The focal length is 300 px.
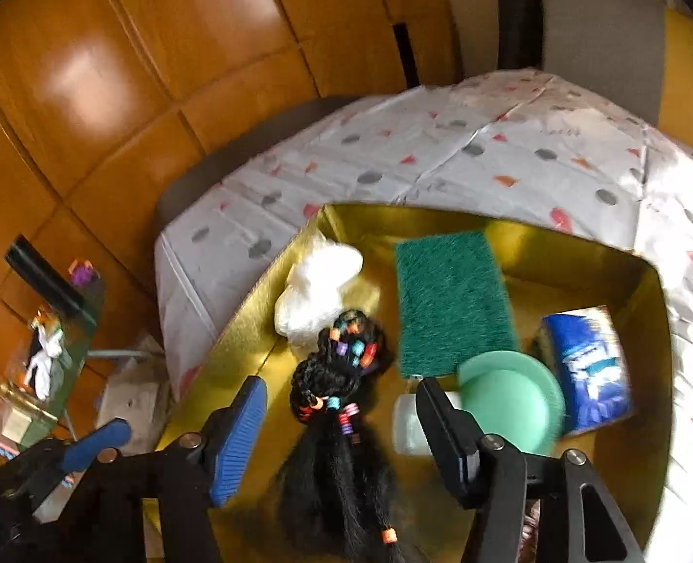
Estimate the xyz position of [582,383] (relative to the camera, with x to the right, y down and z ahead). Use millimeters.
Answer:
(128, 52, 118)

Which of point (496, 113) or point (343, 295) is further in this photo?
point (496, 113)

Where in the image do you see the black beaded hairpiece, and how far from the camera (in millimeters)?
[337, 401], 163 millimeters

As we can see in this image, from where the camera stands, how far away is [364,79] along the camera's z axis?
84.9 cm

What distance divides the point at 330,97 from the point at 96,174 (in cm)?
63.8

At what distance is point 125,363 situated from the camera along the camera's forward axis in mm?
681

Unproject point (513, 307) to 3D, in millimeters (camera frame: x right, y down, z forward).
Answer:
(120, 17, 192)

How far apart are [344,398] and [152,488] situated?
0.12 metres

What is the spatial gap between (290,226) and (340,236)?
0.293ft

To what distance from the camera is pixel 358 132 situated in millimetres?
458

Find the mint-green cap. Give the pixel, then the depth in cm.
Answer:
(509,401), 12.0 cm

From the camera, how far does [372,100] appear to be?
558mm

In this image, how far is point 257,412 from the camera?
0.10 metres

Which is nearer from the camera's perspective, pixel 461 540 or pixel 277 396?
pixel 461 540

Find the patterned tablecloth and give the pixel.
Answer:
(489, 122)

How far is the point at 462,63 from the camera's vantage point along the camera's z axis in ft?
3.32

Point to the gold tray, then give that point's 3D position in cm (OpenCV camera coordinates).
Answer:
(244, 332), at (-7.3, 3.5, 20.4)

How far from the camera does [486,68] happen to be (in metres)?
0.96

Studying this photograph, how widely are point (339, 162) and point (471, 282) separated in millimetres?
294

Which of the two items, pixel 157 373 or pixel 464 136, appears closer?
pixel 464 136

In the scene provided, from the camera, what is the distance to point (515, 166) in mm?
294
